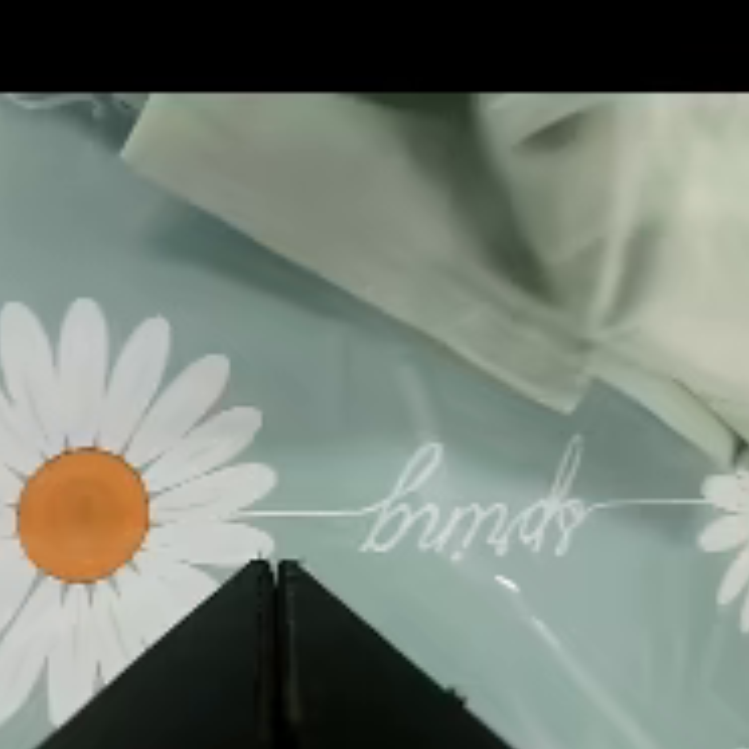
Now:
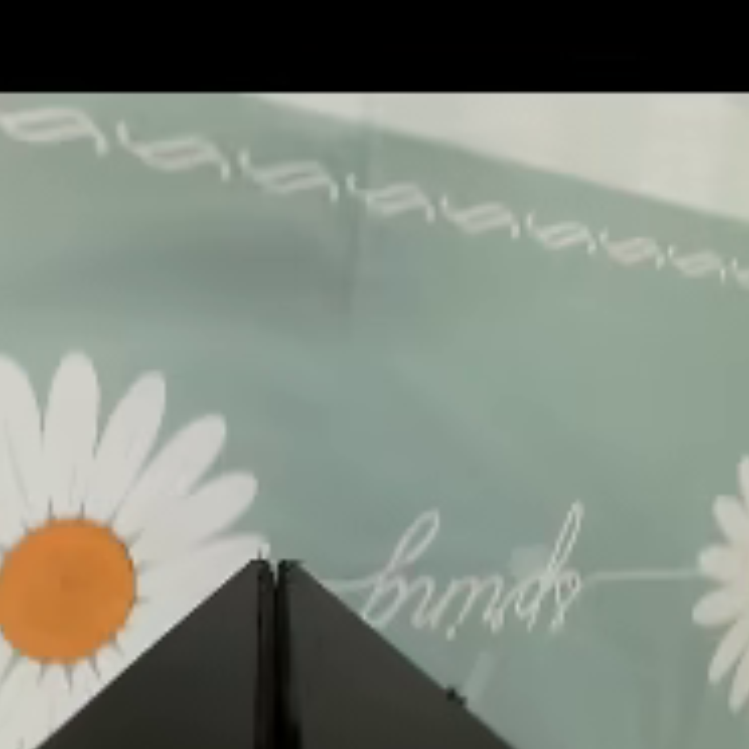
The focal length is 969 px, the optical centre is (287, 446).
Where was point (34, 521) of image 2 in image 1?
[52, 452]
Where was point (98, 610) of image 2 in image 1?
[115, 534]
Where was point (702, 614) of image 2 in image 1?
[708, 541]
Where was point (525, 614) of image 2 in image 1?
[529, 539]
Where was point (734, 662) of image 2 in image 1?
[744, 587]
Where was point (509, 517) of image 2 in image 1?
[510, 446]
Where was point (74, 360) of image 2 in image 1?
[82, 304]
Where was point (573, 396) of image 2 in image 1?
[571, 329]
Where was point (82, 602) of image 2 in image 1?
[99, 526]
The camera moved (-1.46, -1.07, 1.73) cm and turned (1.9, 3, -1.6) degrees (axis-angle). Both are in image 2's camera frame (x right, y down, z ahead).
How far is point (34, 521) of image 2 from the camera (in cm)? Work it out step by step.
Match in image 1: (52, 452)
Lens distortion: small
With the camera's turn undone = (52, 452) rotated by (-1.9, -3, 1.6) degrees = (-3, 477)
Shift in y = 477 - 521 = -44 px
Pixels from centre = 477 - 446 = 31 px
Depth = (focal length * move down - pixels from centre * move ahead) / shift = (969 * (-1.07) - 31 * 1.73) / (-44) = (-1036.83 - 53.63) / (-44) = -1090.46 / (-44) = 24.8 cm
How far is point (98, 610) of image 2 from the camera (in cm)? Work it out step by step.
Match in image 1: (115, 534)
Lens distortion: small
With the camera's turn undone = (115, 534) rotated by (-1.9, -3, 1.6) degrees = (59, 562)
Shift in y = 562 - 610 = -48 px
Pixels from centre = 562 - 446 = 116 px
Depth = (focal length * move down - pixels from centre * move ahead) / shift = (969 * (-1.07) - 116 * 1.73) / (-48) = (-1036.83 - 200.68) / (-48) = -1237.51 / (-48) = 25.8 cm
